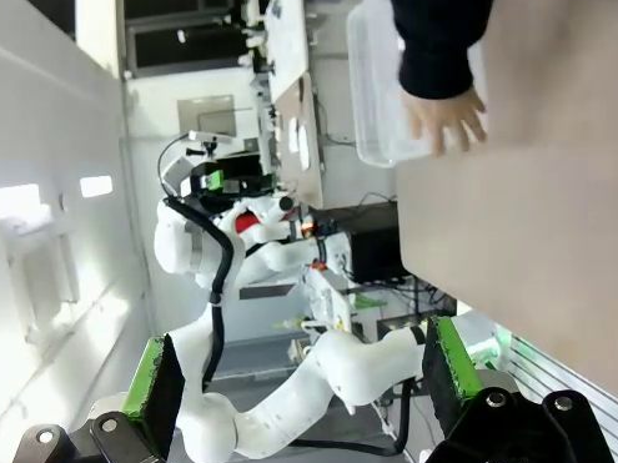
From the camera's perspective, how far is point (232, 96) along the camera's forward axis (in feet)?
14.932

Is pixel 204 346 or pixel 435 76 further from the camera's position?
pixel 204 346

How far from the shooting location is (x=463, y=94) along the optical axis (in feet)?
1.661

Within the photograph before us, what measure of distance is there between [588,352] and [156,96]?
15.351ft

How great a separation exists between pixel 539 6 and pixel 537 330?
0.449 m

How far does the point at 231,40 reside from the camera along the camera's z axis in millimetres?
4434

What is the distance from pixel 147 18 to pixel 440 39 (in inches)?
183.65

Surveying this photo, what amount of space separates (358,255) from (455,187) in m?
0.843

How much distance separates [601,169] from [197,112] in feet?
14.795

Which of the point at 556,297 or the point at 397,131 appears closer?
the point at 556,297

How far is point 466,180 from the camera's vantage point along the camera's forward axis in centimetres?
76.4

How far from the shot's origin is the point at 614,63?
392mm

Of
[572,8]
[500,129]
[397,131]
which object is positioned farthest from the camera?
[397,131]

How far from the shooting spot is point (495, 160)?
66.7cm

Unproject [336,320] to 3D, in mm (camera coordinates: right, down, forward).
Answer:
(114, 363, 1831)

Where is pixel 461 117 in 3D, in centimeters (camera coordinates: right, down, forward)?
(19.0, -14.1, 53.1)

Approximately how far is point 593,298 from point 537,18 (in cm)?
36.9

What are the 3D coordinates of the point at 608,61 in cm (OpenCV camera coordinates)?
(33.5, -18.7, 40.1)

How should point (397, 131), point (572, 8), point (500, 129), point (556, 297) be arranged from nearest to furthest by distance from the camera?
point (572, 8), point (556, 297), point (500, 129), point (397, 131)

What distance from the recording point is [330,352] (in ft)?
3.037

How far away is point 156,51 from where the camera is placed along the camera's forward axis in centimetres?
431.5

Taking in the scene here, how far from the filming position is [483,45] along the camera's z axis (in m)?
0.644

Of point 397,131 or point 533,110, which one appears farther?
point 397,131
